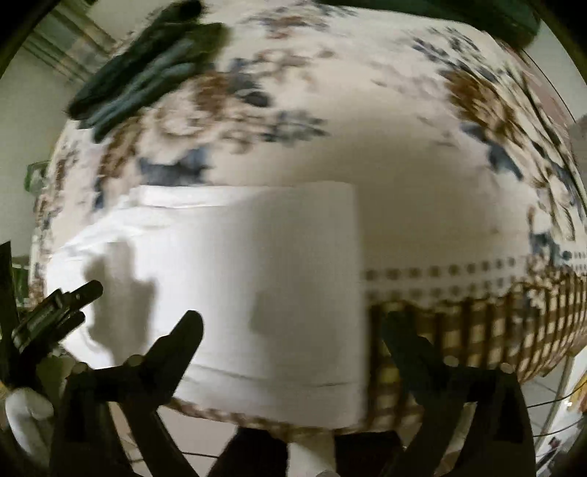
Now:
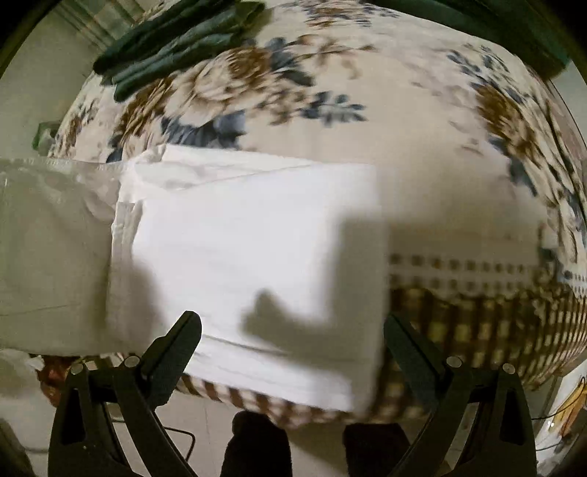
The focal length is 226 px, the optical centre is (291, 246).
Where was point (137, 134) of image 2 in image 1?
[117, 176]
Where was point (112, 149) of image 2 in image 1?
[97, 193]
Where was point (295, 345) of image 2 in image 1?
[281, 368]
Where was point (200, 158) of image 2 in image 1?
[171, 198]
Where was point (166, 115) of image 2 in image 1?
[140, 154]
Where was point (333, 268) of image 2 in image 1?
[307, 292]
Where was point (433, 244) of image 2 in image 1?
[410, 255]
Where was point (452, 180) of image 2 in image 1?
[425, 182]
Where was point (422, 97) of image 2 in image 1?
[386, 97]
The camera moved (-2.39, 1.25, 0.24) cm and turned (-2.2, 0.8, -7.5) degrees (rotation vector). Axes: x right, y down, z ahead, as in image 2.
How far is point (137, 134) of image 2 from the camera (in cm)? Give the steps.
Match in image 1: (117, 176)
Lens distortion: too large to triangulate
Estimated depth ≈ 22.4 cm
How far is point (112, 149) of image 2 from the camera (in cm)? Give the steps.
Match in image 1: (97, 193)
Lens distortion: too large to triangulate
Estimated depth ≈ 23.3 cm
